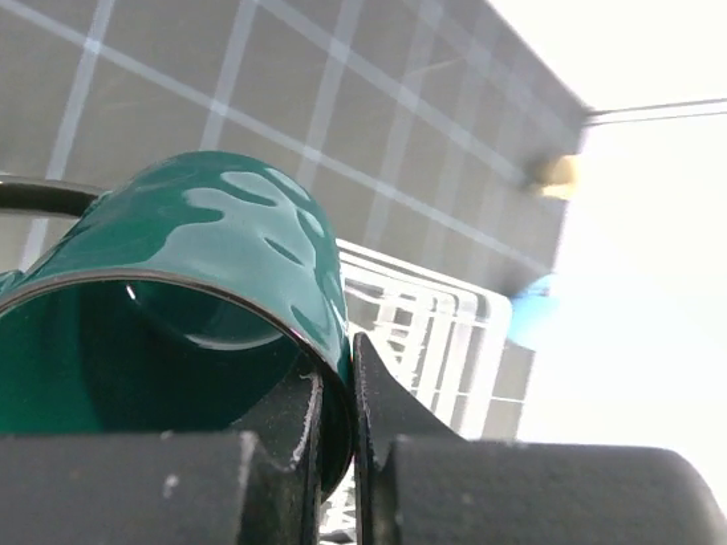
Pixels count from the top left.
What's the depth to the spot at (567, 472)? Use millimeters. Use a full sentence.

Looking through the camera, the spot at (567, 472) is about 33 mm away.

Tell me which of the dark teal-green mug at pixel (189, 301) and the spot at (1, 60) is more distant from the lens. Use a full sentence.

Comparing the dark teal-green mug at pixel (189, 301) with the spot at (1, 60), the object at greater depth is the spot at (1, 60).

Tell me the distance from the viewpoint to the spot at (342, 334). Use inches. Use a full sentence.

From the lens, the spot at (342, 334) is about 5.0 in away.

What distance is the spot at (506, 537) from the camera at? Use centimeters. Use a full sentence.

The spot at (506, 537) appears at a camera distance of 3.1 cm.

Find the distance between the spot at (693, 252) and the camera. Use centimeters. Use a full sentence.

Measured from the camera, the spot at (693, 252) is 82.3 cm away.

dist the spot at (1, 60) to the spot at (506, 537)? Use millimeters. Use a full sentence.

The actual distance between the spot at (1, 60) and the spot at (506, 537) is close to 417 mm.

